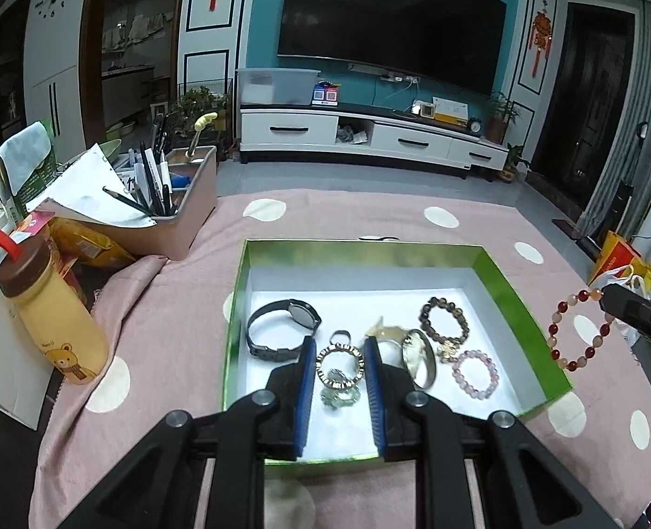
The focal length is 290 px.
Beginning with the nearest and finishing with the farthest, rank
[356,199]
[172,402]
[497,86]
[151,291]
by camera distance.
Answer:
[172,402]
[151,291]
[356,199]
[497,86]

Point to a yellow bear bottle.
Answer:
[52, 312]

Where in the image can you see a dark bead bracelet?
(445, 320)

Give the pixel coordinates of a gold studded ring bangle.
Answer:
(339, 365)

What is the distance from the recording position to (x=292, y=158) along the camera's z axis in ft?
5.862

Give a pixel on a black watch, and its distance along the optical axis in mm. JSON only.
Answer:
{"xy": [282, 326], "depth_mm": 286}

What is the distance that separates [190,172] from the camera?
14.92 inches

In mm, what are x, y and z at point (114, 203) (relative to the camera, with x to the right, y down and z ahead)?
(-238, -70, 253)

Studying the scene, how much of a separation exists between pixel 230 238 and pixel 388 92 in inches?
77.06

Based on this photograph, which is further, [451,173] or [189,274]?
[451,173]

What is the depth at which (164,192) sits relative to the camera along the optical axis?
318 millimetres

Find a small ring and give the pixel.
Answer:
[339,336]

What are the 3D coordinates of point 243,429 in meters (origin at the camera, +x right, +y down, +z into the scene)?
(-0.022, 0.043, 0.064)

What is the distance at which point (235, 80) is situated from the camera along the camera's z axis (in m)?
1.487

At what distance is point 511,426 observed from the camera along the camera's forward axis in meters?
0.057

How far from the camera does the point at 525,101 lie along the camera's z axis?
5.927ft

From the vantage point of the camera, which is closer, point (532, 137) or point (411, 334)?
point (411, 334)

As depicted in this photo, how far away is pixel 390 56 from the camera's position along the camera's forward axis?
1563mm

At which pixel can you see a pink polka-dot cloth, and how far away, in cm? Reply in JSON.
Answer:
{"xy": [162, 329], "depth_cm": 26.2}

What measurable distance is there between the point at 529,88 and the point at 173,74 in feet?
9.541

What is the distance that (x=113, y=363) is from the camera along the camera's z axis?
0.219m

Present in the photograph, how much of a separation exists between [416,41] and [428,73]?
0.899ft

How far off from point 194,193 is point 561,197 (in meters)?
2.914
